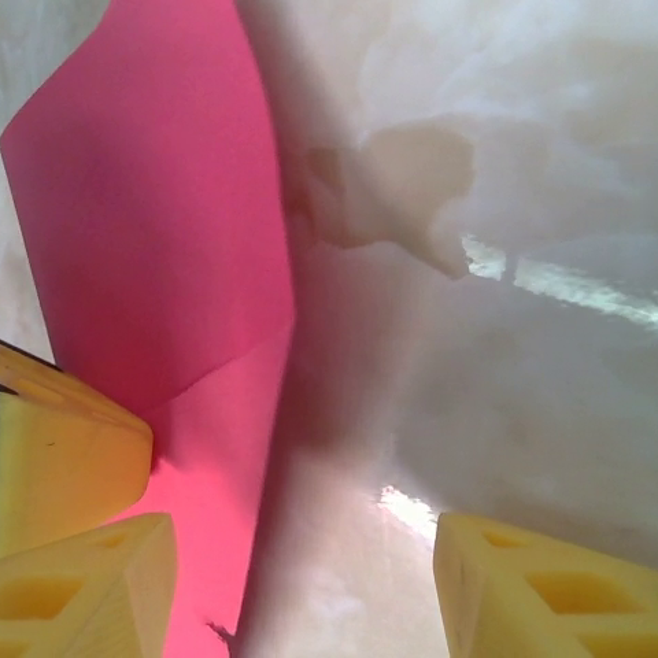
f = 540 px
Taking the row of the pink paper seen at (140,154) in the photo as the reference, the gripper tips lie below it.
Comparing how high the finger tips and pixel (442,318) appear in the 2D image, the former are lower.
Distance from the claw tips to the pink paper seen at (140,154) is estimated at 11 cm.
